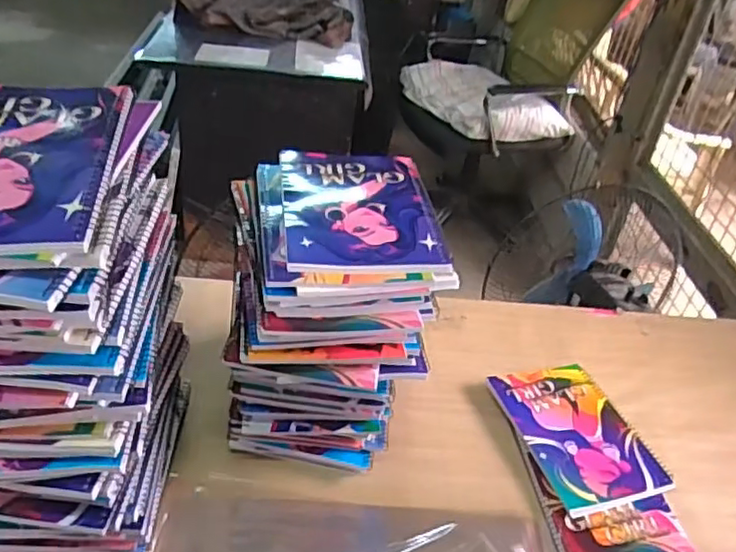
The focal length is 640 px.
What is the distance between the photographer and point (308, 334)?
0.584 meters

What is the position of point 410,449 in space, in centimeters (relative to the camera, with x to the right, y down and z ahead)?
(5.1, 21.0, 77.1)

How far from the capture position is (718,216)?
172.0 cm

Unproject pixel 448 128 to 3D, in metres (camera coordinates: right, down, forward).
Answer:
(0.348, -0.640, 2.767)

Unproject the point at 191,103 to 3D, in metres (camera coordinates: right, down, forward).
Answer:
(-0.651, -0.635, 2.322)

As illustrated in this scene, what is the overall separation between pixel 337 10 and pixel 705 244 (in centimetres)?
174.8

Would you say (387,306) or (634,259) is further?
(634,259)

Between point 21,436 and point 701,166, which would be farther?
point 701,166

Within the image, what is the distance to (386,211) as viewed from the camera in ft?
2.087

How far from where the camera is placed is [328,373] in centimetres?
60.9

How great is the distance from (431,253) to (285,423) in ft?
0.827

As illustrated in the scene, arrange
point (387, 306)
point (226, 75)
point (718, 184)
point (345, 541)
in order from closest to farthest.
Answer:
point (387, 306), point (345, 541), point (718, 184), point (226, 75)

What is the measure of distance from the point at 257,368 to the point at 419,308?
0.163 meters

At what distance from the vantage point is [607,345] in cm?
97.1

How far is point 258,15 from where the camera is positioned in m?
2.599

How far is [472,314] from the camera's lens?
1.001m

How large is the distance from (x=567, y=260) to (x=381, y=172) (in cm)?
85.8

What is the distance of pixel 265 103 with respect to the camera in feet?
7.200

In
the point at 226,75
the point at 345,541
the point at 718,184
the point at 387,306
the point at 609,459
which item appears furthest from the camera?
the point at 226,75

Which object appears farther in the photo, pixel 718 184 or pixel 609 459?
pixel 718 184

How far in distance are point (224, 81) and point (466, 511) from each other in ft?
6.129

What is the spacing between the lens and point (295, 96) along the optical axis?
2166mm

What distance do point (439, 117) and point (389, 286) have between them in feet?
7.736
